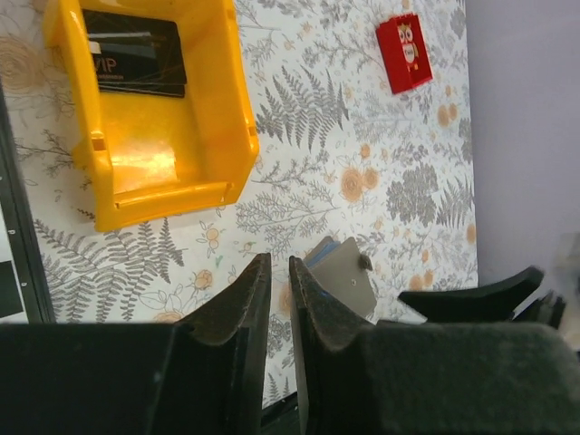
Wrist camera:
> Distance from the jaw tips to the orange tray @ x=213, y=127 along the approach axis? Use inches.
7.1 in
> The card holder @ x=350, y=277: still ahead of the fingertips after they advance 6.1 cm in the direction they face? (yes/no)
yes
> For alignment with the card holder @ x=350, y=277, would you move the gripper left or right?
right
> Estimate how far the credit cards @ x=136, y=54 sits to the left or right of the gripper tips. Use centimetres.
left: 12.2 cm
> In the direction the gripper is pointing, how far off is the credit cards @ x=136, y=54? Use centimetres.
21.4 cm
